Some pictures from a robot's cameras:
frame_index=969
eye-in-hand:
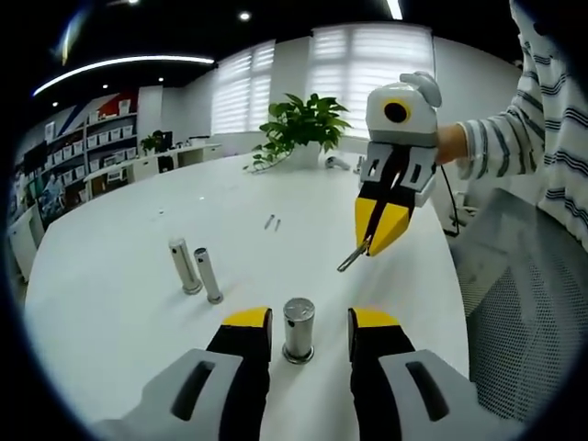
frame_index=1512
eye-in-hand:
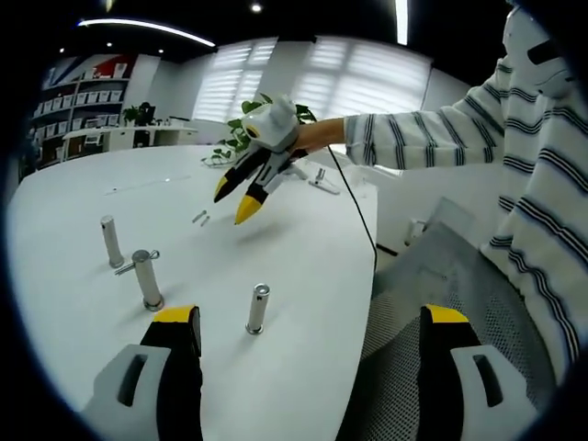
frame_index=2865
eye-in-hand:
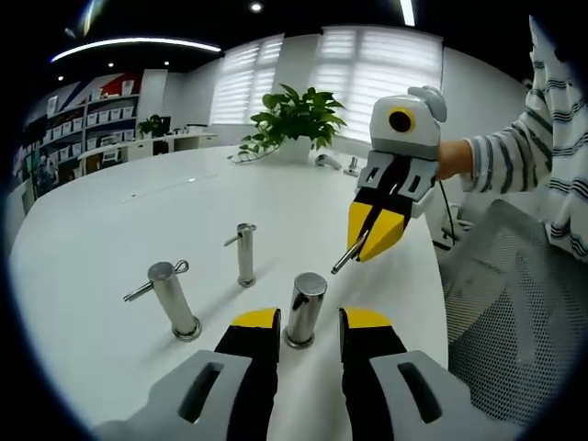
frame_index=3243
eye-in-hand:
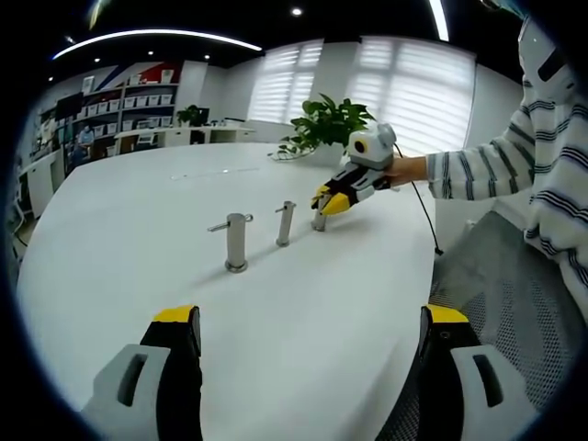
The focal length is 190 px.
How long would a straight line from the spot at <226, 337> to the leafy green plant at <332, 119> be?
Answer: ~0.88 meters.
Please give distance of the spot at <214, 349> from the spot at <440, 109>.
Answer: ~2.68 meters.
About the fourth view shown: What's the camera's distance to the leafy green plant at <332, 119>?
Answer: ~0.79 meters.
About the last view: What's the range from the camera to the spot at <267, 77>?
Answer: ~3.07 meters.
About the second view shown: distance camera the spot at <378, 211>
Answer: ~2.31 meters.
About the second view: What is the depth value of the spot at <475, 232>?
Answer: ~1.84 meters.
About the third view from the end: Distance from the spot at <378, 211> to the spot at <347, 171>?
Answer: ~1.09 meters.
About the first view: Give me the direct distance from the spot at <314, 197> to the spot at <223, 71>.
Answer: ~4.18 meters.
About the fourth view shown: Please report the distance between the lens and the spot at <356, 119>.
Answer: ~0.80 meters.
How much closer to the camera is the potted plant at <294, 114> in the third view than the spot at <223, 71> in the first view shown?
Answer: 2.08 meters.
